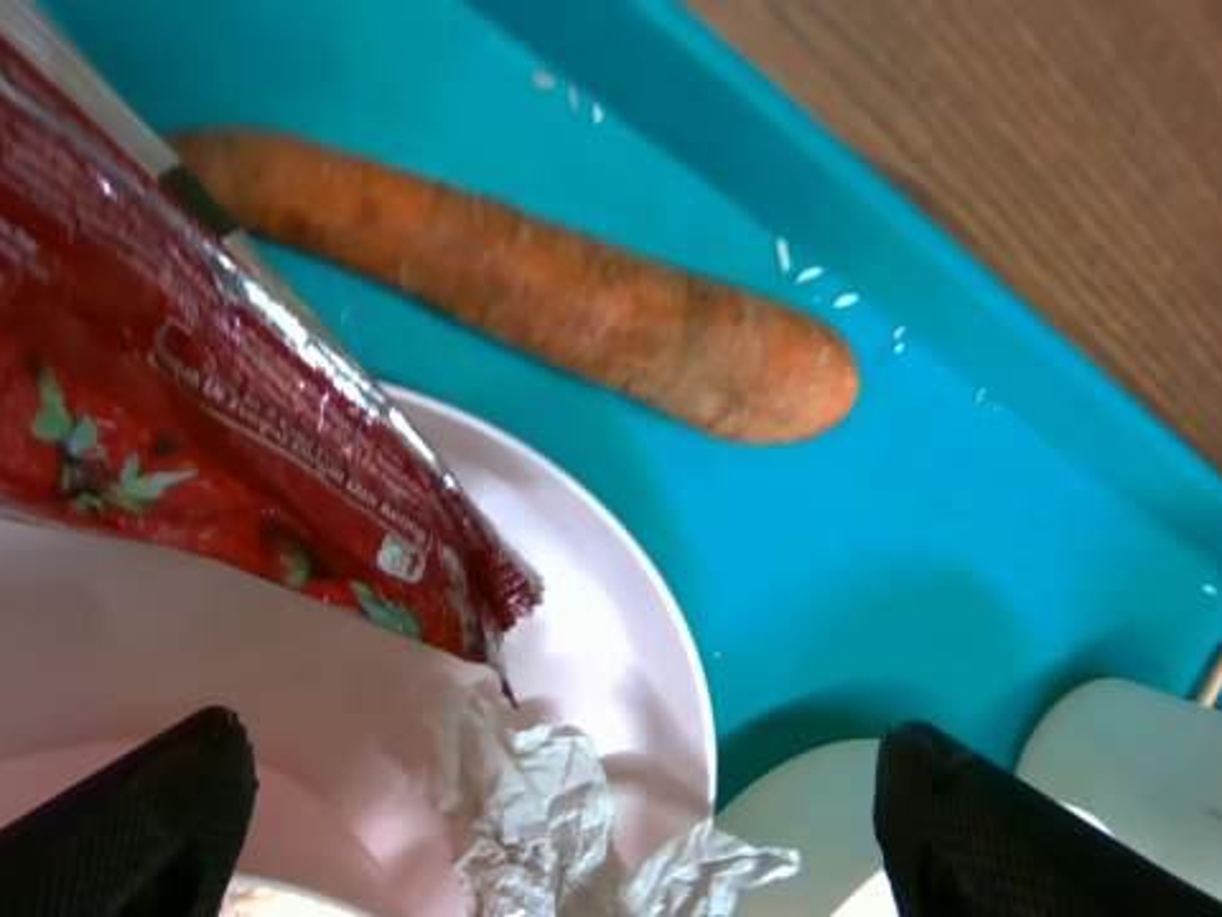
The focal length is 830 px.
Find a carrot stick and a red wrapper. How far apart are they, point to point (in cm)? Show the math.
Carrot stick: pixel (731, 360), depth: about 13.8 cm
Red wrapper: pixel (36, 357), depth: about 8.8 cm
Gap across the image: about 8.5 cm
Depth gap = 13.8 - 8.8 = 5.0 cm
Distance = sqrt(gap across the image^2 + depth gap^2) = sqrt(8.5^2 + 5.0^2) = 9.9 cm
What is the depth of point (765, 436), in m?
0.15
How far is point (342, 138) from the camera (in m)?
0.13
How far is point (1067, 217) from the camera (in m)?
0.20
